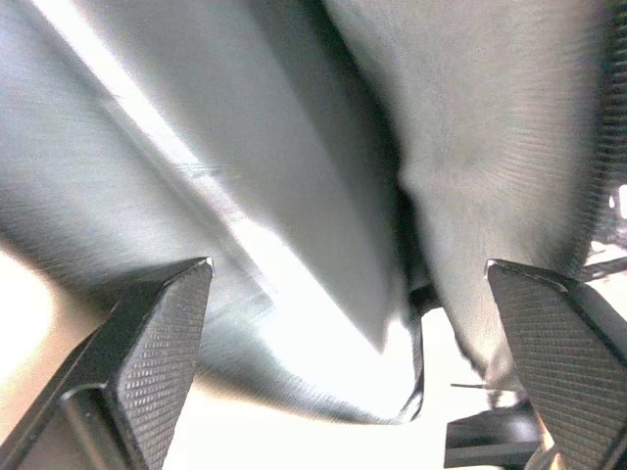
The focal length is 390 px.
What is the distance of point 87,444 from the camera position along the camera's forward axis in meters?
0.06

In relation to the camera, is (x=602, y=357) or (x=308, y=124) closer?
(x=602, y=357)

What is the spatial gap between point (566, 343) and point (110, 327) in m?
0.09

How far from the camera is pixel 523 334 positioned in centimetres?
8.8

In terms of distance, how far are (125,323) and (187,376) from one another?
0.02 m

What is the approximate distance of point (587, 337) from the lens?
0.07 metres

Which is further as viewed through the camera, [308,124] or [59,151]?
[308,124]

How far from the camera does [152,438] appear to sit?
0.217 ft

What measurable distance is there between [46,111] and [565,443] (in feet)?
0.40

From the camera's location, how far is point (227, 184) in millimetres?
112

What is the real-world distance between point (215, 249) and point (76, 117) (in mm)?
46

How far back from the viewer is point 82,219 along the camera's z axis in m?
0.08

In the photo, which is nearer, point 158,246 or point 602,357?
point 602,357

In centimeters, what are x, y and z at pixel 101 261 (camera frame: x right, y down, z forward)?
(-4.7, 0.6, 8.4)

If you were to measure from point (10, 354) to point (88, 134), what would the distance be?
0.155ft

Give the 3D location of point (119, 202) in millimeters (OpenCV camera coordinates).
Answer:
(-45, -7, 89)

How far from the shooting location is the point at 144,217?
93 mm

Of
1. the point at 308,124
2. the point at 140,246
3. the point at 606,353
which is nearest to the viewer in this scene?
the point at 606,353

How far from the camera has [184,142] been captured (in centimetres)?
10.0

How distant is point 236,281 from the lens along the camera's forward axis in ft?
0.38

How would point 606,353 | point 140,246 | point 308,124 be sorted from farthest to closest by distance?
1. point 308,124
2. point 140,246
3. point 606,353

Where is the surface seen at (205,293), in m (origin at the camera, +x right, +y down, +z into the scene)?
(-0.028, 0.015, 0.100)
